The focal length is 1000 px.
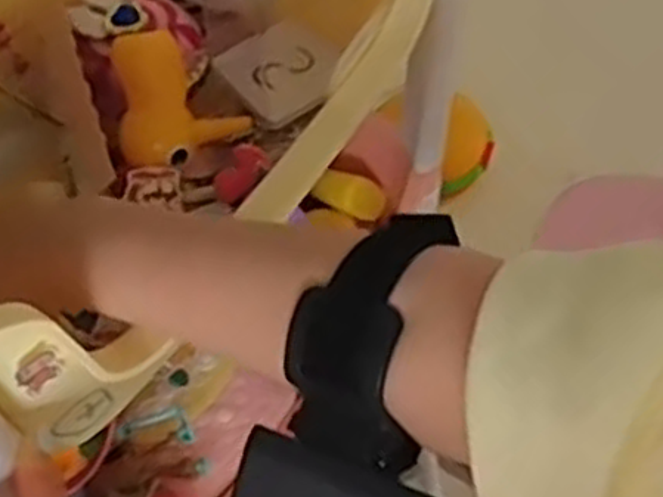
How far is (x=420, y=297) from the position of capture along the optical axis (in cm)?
31.1

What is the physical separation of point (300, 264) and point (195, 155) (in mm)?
234

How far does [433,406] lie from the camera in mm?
308

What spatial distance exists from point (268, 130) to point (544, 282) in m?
0.30

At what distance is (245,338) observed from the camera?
34.6cm

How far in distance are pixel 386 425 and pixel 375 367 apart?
0.081 feet

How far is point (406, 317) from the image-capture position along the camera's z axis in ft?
1.01

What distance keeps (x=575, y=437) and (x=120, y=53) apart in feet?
1.17

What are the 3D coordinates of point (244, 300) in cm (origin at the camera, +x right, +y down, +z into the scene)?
(-3.1, 1.8, 34.1)

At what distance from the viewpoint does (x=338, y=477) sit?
0.33 metres

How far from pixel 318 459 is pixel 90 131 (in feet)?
0.91

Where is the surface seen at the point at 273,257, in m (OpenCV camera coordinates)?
(-0.020, 0.003, 0.336)

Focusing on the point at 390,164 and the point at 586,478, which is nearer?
the point at 586,478

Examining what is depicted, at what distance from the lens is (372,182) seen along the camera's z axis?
720 millimetres

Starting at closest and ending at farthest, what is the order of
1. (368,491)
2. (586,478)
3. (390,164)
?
1. (586,478)
2. (368,491)
3. (390,164)

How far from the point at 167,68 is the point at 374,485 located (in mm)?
292

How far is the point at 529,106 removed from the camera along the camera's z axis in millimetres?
1199

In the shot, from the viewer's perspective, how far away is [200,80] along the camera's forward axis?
0.58 m

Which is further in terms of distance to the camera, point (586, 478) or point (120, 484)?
point (120, 484)

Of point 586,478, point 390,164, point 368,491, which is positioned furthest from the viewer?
point 390,164

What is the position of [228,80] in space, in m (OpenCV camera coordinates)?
(-0.060, -0.097, 0.569)

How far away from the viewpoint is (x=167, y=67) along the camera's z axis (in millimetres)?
535
